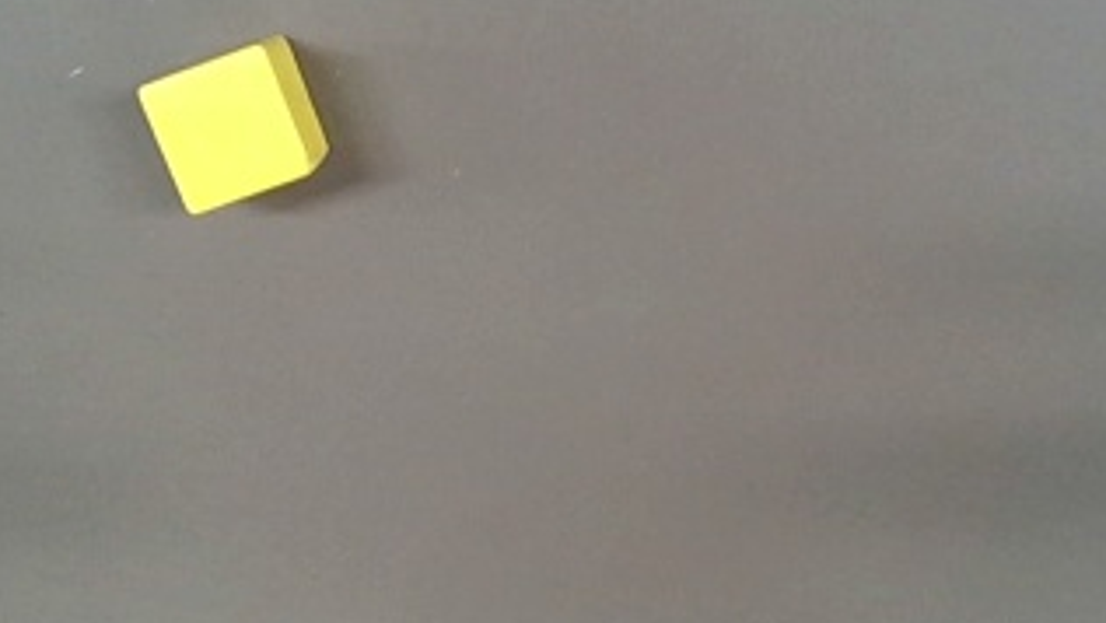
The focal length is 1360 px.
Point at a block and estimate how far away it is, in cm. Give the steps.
Location: (232, 124)
Opposite edges: (162, 153), (310, 99)
Span in the image = √((310 − 162)² + (153 − 99)²) = 158 px
True span ≈ 5.7 cm
Depth = focal length × true span ÷ span in the image = 1360 × 5.7 ÷ 158 = 49.1 cm
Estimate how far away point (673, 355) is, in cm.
55.5
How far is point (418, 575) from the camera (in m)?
0.59
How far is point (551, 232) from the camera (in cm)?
54.2
